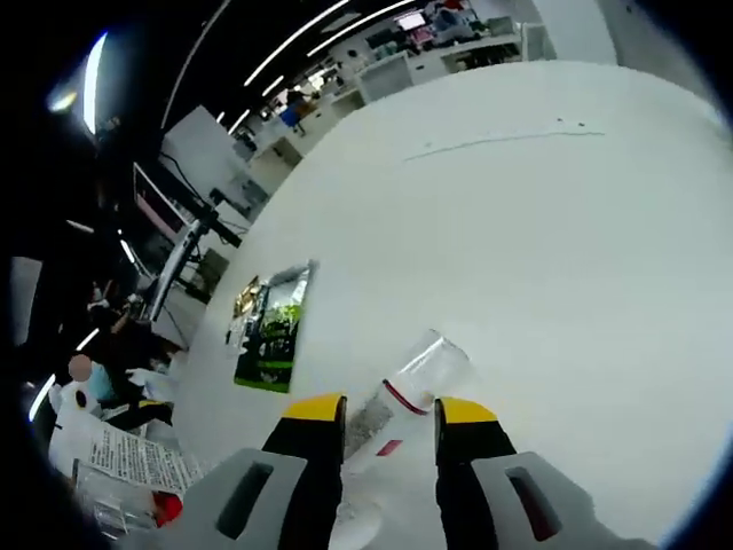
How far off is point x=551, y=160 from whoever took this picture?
About 179 mm from the camera.
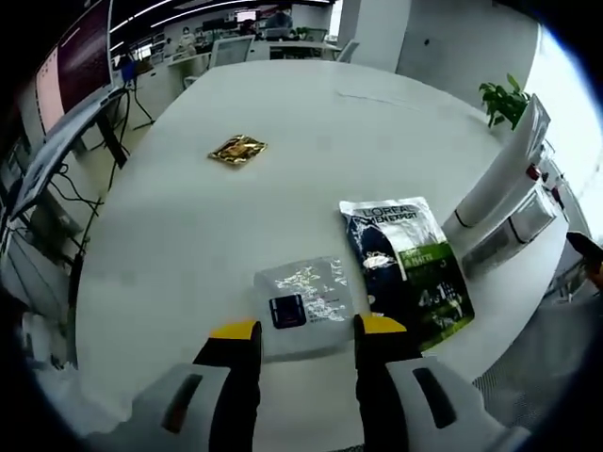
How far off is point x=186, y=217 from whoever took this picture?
About 184 mm from the camera.
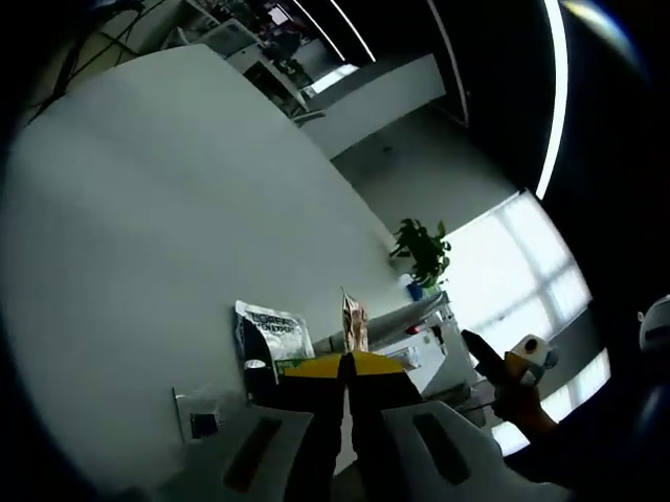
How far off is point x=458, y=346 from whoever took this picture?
About 1999 mm from the camera.
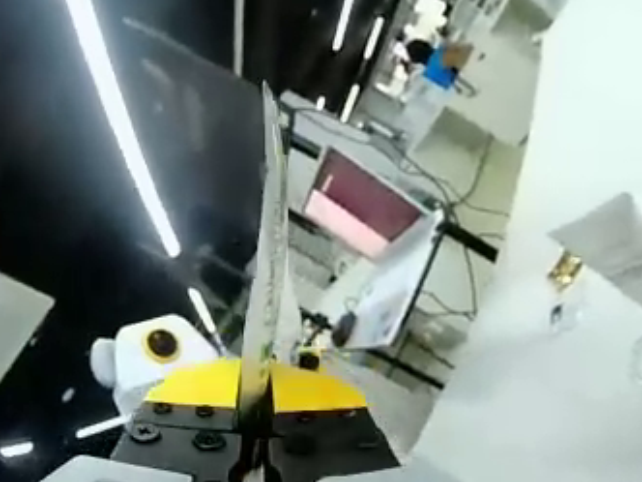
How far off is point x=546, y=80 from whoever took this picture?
About 847 mm from the camera.
